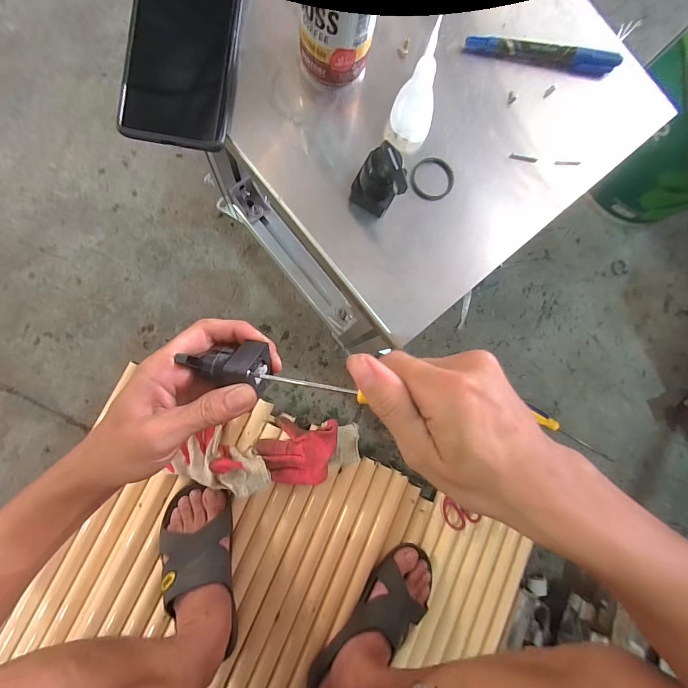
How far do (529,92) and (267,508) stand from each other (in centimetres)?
59.9

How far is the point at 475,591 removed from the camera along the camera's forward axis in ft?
1.980

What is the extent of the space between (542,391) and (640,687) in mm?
487

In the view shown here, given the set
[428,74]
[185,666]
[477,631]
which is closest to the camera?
[428,74]

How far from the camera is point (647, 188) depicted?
0.618 meters

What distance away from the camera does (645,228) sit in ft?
2.353

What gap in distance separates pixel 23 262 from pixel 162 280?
0.721ft

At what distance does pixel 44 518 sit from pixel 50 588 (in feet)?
1.496

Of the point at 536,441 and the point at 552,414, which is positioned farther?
the point at 552,414

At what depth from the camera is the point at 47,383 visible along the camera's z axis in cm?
56.2

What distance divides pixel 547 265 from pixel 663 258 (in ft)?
0.874

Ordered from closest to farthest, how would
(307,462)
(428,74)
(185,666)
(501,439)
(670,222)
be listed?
(501,439) < (428,74) < (185,666) < (307,462) < (670,222)

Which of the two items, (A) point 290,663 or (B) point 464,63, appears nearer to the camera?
(B) point 464,63

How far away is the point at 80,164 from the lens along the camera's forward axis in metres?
0.607

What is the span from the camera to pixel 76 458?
0.738 feet

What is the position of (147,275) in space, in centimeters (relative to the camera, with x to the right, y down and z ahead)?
(-33.6, -11.8, 59.9)

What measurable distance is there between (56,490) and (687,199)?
3.023 feet

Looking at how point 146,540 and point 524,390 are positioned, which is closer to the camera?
point 146,540

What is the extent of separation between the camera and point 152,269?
60.2 cm

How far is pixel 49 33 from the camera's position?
63.2cm

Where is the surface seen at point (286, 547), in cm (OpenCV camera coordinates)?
(-8.9, 31.6, 54.3)

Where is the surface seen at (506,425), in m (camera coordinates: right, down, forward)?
(0.080, 0.040, 0.172)

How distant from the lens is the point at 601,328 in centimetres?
69.1
